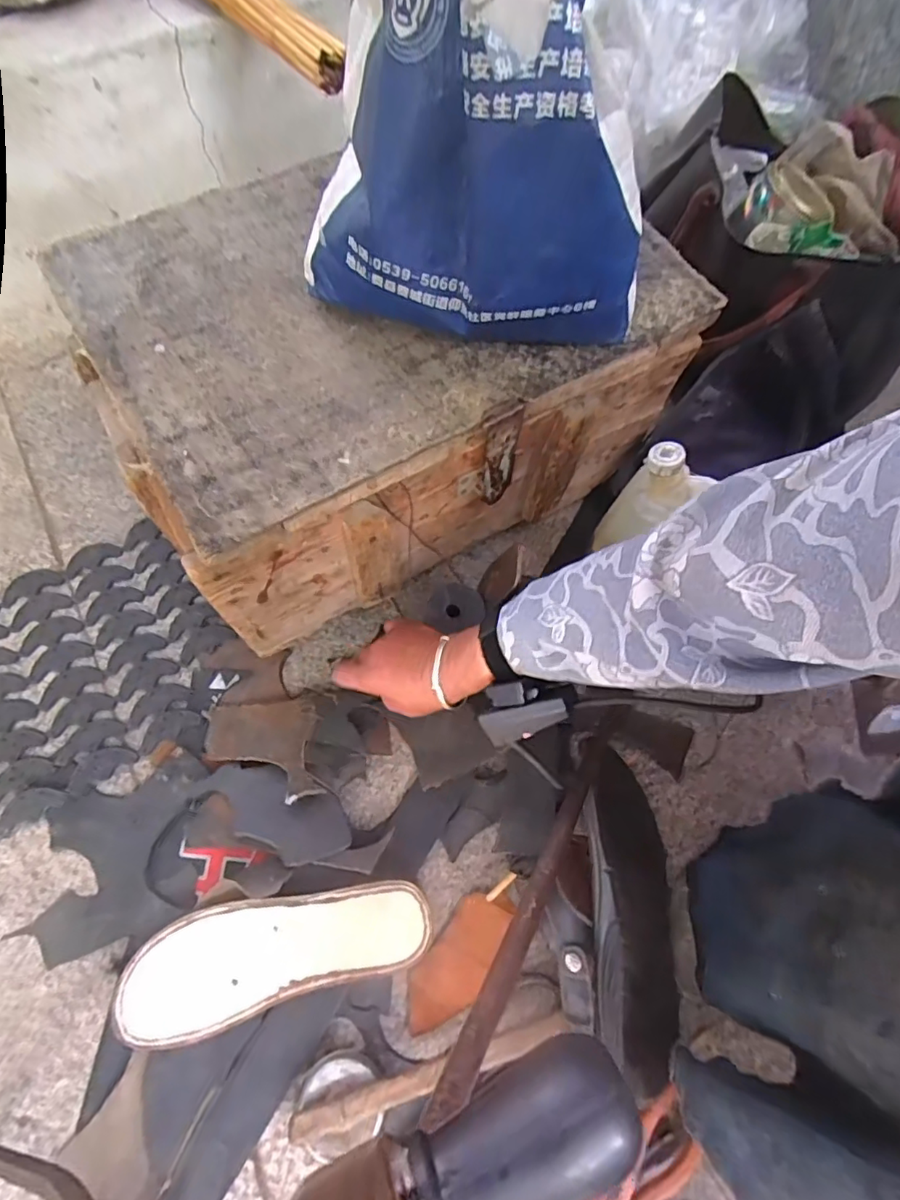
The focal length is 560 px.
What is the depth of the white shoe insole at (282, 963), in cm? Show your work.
Endpoints: (110, 1009), (424, 896)
Real size ≈ 26.9 cm
Apparent size = √((424 − 110)² + (1009 − 896)²) = 334 px
Distance from the camera = focal length × real size / apparent size = 560 × 26.9 / 334 = 45.1 cm
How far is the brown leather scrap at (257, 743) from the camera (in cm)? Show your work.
Endpoints: (205, 738), (311, 738)
Real size ≈ 9.7 cm
Apparent size = 311 − 205 = 106 px
Distance from the camera = focal length × real size / apparent size = 560 × 9.7 / 106 = 51.2 cm
